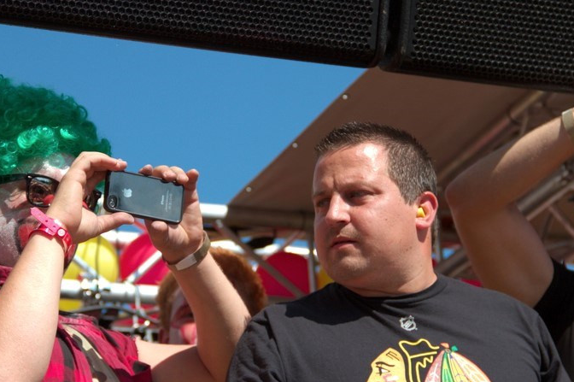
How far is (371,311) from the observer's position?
2.42m

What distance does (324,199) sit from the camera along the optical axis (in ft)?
8.39

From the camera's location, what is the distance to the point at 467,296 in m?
2.51

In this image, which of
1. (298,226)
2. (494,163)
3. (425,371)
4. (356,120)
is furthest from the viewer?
(298,226)

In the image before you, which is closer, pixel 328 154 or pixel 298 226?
pixel 328 154

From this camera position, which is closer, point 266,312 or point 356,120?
point 266,312

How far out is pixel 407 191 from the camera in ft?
8.49

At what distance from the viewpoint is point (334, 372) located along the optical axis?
2239 mm

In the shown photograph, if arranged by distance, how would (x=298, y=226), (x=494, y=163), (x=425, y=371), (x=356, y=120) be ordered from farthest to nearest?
1. (x=298, y=226)
2. (x=356, y=120)
3. (x=494, y=163)
4. (x=425, y=371)

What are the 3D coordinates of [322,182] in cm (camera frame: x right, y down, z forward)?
(8, -2, 256)

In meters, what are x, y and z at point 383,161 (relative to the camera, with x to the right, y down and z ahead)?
(0.21, -0.07, 2.58)

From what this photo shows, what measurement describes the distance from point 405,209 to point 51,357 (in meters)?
0.82

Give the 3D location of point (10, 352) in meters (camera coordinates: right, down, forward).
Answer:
(-0.49, 0.29, 2.04)

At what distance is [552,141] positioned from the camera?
2881 mm

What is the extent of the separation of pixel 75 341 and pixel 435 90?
1995 mm

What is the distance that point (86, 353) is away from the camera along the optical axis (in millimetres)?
2488

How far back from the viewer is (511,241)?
293cm

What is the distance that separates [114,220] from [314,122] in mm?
2098

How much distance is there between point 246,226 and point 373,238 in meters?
2.63

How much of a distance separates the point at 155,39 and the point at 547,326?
1.22 m

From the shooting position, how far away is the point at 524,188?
2934 mm

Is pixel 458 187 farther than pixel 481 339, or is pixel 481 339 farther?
pixel 458 187

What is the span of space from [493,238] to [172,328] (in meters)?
1.08
